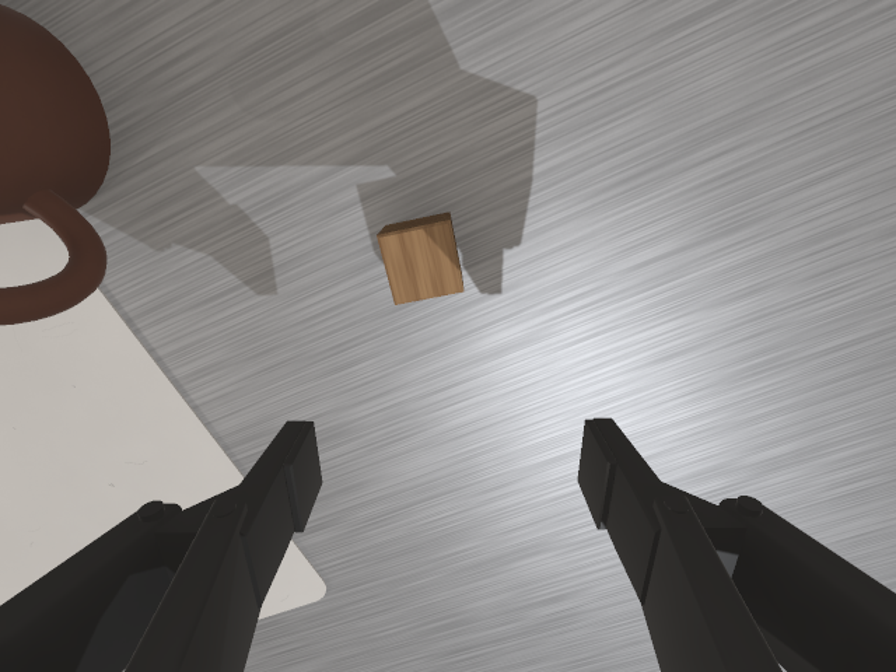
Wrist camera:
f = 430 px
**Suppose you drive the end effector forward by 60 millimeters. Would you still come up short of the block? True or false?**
false

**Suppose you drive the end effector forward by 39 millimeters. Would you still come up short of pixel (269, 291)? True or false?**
true

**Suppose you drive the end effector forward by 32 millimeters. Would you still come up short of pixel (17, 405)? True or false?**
true

